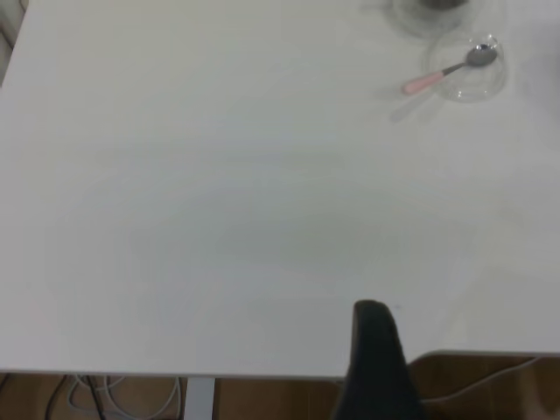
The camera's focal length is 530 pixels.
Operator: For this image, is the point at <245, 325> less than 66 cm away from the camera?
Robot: yes
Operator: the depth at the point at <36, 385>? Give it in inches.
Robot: approx. 50.4 in
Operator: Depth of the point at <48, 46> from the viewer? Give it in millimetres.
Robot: approx. 591 mm
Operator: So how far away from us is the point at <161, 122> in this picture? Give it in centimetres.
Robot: approx. 54.8 cm
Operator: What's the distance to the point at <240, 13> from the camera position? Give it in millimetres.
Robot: approx. 614 mm
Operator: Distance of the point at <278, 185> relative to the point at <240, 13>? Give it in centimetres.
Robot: approx. 22.9 cm
